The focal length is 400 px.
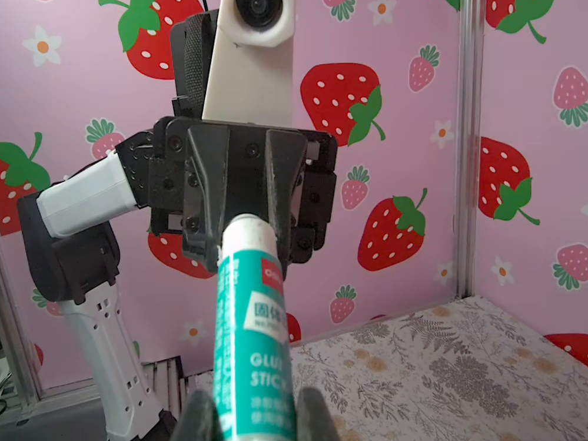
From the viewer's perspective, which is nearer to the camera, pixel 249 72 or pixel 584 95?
pixel 249 72

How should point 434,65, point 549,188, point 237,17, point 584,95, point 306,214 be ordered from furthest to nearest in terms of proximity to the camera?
1. point 434,65
2. point 549,188
3. point 584,95
4. point 306,214
5. point 237,17

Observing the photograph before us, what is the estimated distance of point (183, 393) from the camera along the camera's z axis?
783 millimetres

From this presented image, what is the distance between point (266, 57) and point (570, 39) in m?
0.718

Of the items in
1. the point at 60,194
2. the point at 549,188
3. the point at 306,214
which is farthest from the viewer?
the point at 549,188

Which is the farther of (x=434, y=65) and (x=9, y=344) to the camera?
(x=434, y=65)

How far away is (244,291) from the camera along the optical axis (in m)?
0.111

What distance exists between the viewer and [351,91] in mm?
821

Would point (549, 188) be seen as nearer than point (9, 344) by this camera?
No

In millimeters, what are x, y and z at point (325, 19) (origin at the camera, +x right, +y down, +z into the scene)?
(58, -369, 759)

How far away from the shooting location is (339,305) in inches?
38.23

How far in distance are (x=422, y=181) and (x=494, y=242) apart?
202mm

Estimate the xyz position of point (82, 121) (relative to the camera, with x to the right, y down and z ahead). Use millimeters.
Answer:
(-384, -168, 669)

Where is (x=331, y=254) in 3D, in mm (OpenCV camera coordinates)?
(79, 69, 922)

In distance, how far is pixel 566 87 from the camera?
0.722 m

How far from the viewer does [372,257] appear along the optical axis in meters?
0.961

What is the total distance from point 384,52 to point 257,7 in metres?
0.708

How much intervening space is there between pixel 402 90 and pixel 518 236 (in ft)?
1.224

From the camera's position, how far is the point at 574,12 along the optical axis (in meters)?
0.681

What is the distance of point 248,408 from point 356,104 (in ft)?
2.648

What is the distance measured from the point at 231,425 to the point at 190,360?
0.857 metres

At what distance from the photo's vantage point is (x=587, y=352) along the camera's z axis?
0.799m

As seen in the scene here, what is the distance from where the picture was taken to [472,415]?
0.705 m
